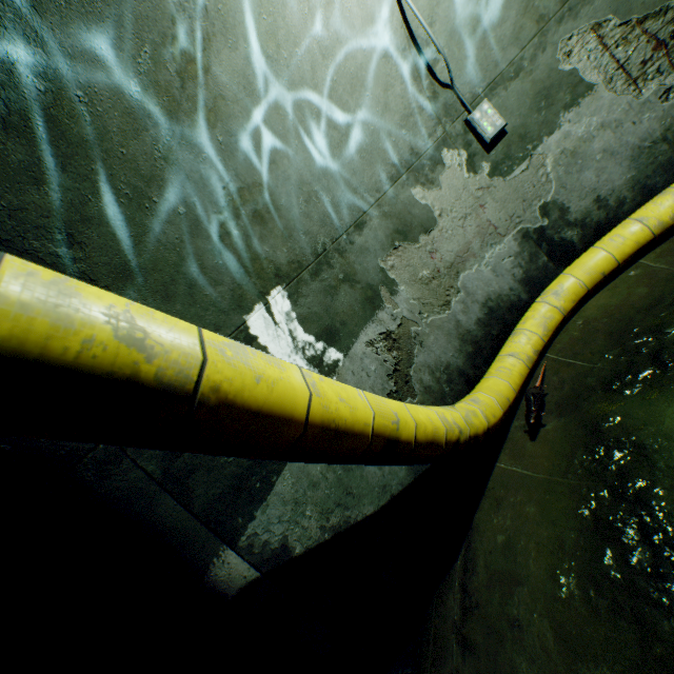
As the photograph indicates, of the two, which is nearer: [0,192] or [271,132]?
[0,192]

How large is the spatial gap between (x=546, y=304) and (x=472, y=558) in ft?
10.1

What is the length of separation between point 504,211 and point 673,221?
1820mm

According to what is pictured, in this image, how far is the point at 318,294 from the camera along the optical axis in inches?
137

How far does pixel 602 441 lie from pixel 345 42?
4.44 meters

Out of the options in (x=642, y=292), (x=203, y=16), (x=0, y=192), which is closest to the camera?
(x=0, y=192)

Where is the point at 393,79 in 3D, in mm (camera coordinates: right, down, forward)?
(617, -2819, 3689)

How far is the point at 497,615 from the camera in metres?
2.50

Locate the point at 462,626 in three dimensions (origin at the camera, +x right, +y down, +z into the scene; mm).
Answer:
(941, 2161, 2520)

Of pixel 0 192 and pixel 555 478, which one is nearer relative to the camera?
pixel 0 192

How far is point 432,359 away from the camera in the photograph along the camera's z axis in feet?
13.3

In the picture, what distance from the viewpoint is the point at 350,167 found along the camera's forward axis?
380cm

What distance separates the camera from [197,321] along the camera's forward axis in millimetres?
2465

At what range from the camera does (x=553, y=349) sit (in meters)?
4.23

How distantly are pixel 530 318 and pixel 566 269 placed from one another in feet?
2.84

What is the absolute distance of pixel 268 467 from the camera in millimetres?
2389

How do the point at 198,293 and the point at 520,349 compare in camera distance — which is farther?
the point at 520,349

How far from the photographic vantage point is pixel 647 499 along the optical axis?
8.34ft

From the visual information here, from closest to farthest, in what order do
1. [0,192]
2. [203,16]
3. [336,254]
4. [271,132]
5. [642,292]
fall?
[0,192]
[203,16]
[271,132]
[336,254]
[642,292]

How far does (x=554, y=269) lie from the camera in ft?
15.0

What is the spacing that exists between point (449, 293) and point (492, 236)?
99cm

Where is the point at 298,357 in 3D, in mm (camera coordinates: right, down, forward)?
(-349, 187, 3062)

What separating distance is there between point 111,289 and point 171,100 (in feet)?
4.22
